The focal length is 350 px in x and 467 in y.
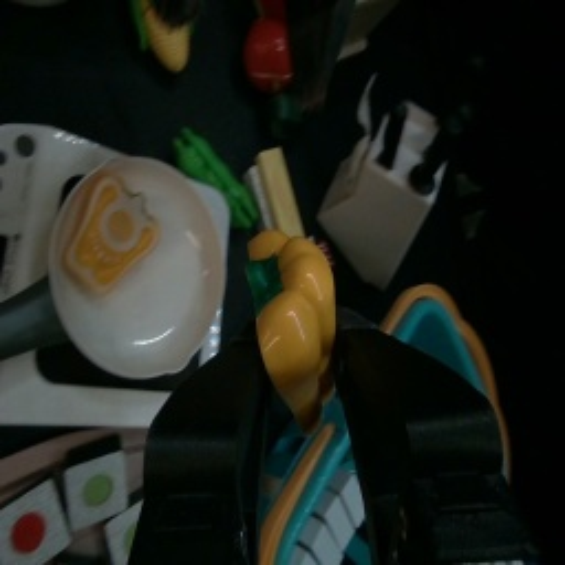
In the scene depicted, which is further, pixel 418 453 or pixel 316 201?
pixel 316 201

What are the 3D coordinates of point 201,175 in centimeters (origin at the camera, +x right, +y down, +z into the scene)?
(-7.6, -7.3, 31.9)

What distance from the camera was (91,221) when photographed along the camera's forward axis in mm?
235

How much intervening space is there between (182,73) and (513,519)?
366 millimetres

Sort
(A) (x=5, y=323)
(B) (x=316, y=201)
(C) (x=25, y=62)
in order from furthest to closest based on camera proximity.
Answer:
1. (B) (x=316, y=201)
2. (C) (x=25, y=62)
3. (A) (x=5, y=323)

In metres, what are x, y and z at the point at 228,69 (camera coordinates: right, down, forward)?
(-0.060, -0.170, 0.371)

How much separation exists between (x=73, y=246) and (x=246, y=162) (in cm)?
18.8

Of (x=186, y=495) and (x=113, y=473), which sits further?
(x=113, y=473)

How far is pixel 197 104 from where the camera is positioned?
13.71 inches

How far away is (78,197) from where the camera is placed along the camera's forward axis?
232 millimetres

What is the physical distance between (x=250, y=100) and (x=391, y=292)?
0.798ft

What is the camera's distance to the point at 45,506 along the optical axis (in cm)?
23.5

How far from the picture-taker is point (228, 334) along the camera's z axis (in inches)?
13.22

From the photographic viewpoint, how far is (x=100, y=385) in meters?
0.250

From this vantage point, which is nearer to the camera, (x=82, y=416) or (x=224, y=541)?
(x=224, y=541)

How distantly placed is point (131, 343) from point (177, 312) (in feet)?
0.125

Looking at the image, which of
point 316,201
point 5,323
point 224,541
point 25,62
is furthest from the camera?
point 316,201

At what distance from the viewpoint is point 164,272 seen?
0.273 m

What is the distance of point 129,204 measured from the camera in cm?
25.0

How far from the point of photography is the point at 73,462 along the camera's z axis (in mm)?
241

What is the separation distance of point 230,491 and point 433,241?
1.600ft

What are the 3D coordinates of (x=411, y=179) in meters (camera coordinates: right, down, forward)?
(0.115, -0.069, 0.314)

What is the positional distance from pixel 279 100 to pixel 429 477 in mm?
349
